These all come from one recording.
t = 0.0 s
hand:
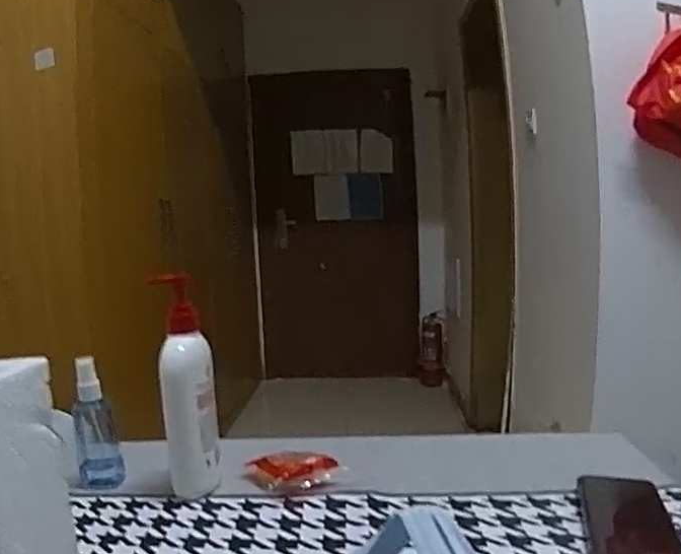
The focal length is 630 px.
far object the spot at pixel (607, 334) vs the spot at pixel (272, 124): The spot at pixel (272, 124)
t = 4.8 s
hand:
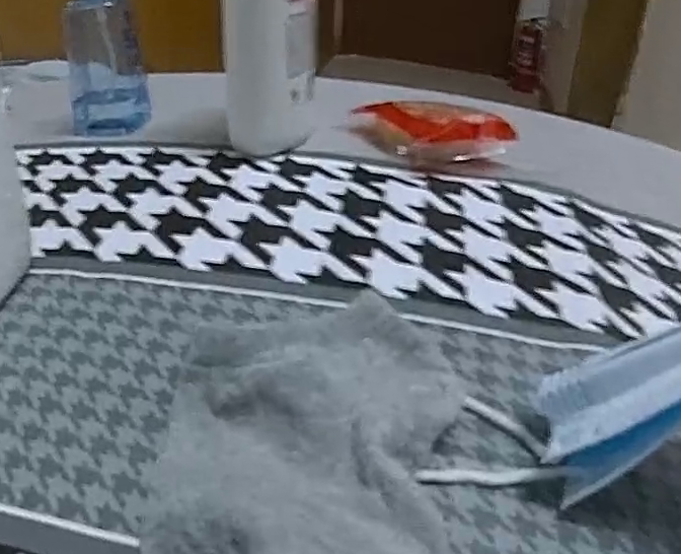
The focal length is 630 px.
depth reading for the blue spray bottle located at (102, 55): 0.33 m
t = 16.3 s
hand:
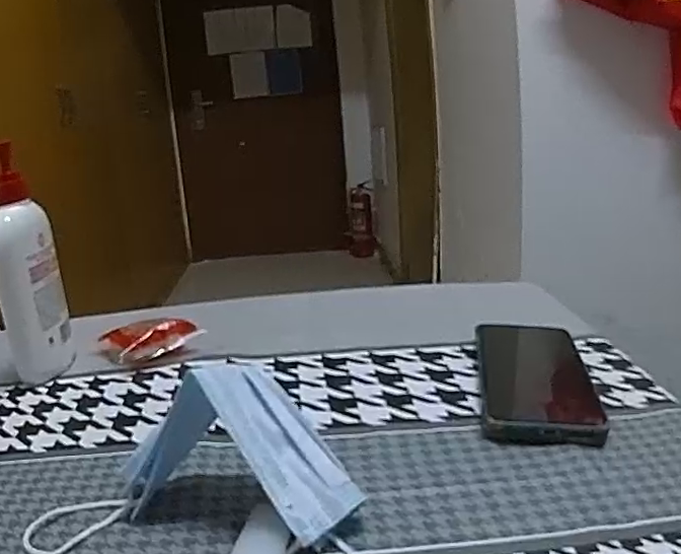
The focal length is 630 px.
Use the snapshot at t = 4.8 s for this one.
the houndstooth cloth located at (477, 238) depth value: 0.26 m
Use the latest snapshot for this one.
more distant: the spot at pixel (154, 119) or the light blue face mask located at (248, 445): The spot at pixel (154, 119)
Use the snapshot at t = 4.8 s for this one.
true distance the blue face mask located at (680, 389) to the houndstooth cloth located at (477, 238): 0.14 m
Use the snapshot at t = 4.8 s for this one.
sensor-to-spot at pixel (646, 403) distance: 0.13 m
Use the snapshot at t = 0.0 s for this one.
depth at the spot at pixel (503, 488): 0.53 m
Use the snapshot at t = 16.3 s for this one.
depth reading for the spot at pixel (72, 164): 2.06 m
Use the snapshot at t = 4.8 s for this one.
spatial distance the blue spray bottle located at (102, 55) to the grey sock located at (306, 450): 0.29 m
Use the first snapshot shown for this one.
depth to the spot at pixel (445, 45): 3.45 m
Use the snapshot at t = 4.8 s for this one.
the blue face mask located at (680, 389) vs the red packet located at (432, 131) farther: The red packet
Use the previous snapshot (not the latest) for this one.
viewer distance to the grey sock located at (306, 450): 0.14 m
